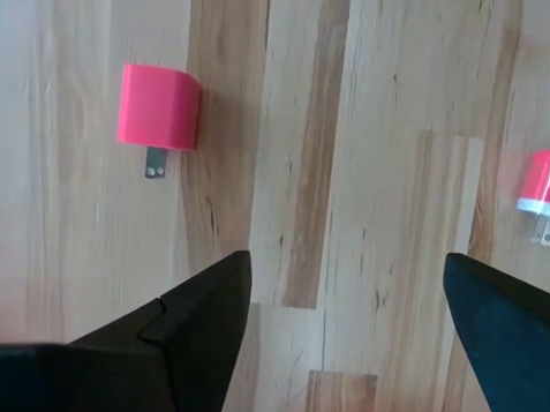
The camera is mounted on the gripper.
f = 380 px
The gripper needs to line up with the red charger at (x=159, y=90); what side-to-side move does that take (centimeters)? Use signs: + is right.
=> -8.5
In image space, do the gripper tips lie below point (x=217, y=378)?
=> no
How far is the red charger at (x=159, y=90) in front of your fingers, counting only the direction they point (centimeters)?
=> 9.2
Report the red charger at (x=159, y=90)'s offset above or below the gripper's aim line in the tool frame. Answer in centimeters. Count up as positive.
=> 4.9
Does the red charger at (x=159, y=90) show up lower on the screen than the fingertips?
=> no
